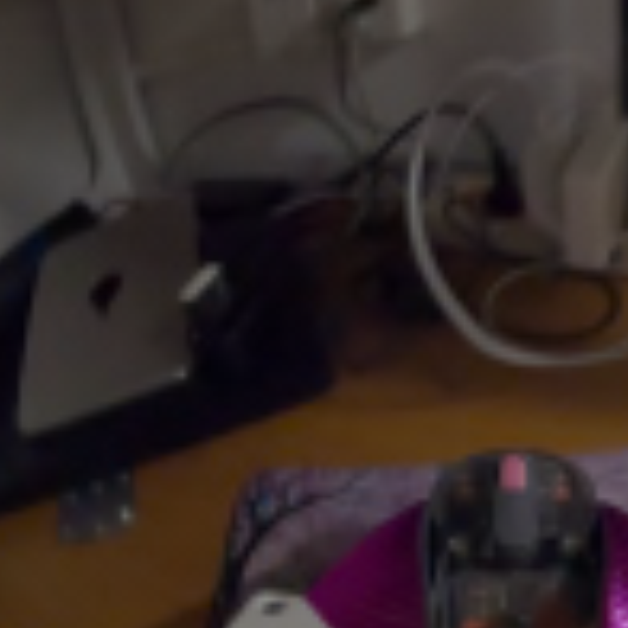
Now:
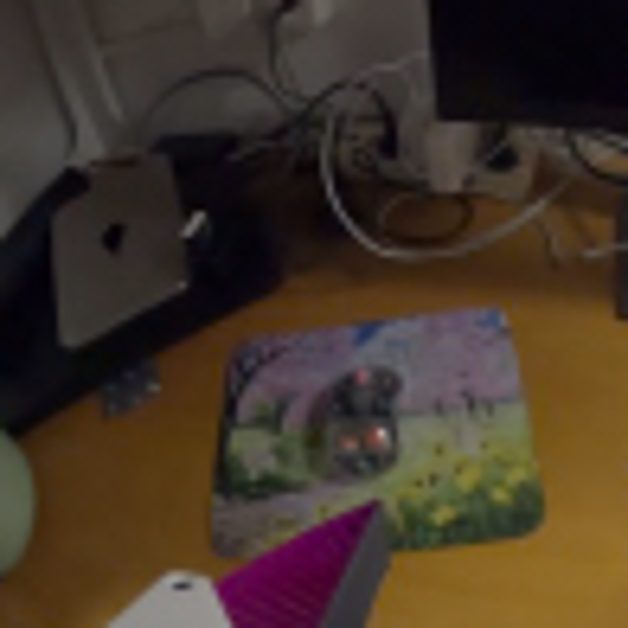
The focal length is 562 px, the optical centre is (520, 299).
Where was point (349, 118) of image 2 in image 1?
[441, 162]
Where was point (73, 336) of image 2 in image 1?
[33, 418]
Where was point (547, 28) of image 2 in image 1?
out of view
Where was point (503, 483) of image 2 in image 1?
out of view
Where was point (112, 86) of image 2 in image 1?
[144, 115]
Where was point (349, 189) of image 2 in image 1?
[444, 256]
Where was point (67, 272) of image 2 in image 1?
[41, 329]
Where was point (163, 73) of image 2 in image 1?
[204, 101]
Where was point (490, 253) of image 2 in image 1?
out of view
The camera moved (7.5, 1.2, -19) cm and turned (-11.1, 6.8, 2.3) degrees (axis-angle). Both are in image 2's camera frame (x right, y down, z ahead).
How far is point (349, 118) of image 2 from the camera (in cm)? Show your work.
Match in image 1: (441, 162)
Lens distortion: too large to triangulate
Depth ≈ 66.3 cm
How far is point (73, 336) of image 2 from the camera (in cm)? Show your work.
Match in image 1: (33, 418)
Lens distortion: too large to triangulate
Depth ≈ 43.6 cm
